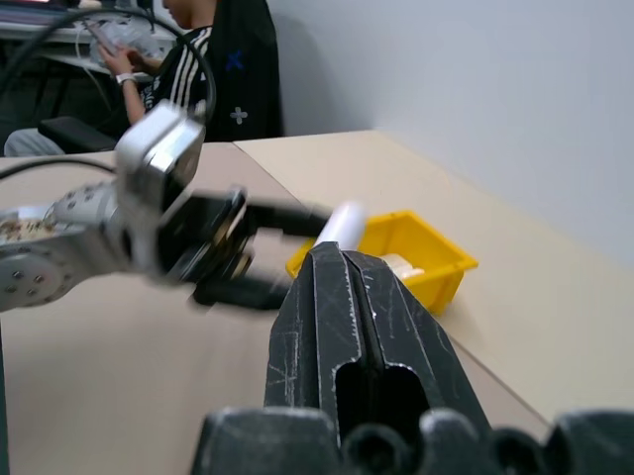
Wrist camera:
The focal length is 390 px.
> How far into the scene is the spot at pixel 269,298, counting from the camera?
219 mm.
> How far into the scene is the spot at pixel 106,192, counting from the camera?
259 mm.
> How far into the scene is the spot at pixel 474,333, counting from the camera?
429 mm.
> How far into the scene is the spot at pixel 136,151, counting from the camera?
187 mm.
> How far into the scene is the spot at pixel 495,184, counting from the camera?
743 mm.
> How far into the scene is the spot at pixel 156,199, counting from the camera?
208 mm.
